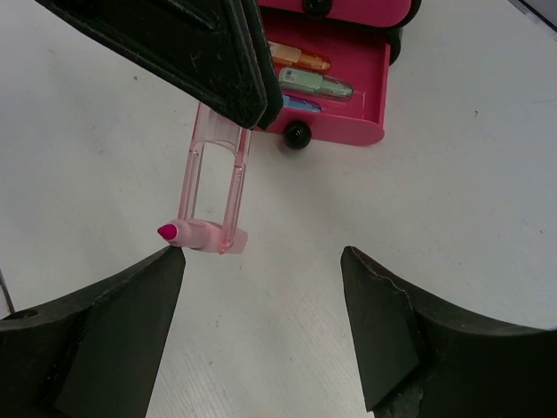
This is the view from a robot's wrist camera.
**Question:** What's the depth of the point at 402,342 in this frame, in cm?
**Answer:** The camera is 8.0 cm from the point at 402,342.

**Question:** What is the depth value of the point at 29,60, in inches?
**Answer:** About 16.9 in from the camera.

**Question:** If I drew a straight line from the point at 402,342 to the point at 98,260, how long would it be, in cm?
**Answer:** The distance is about 33.3 cm.

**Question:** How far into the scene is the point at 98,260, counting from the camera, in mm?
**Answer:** Depth: 340 mm.

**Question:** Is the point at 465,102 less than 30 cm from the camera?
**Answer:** no

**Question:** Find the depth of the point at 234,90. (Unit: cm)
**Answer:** Approximately 12.8 cm.

